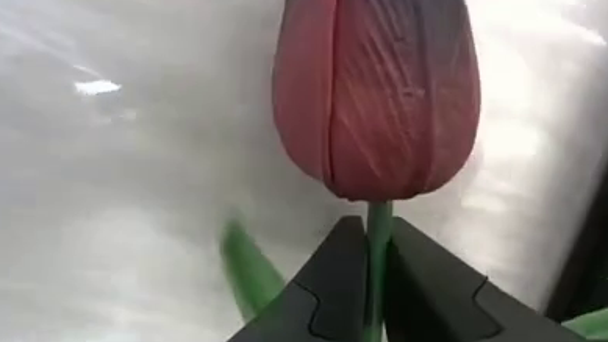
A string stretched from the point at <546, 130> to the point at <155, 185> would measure 4 inches.
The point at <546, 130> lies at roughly 5 inches from the camera.
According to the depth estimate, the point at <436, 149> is 3 inches from the camera.
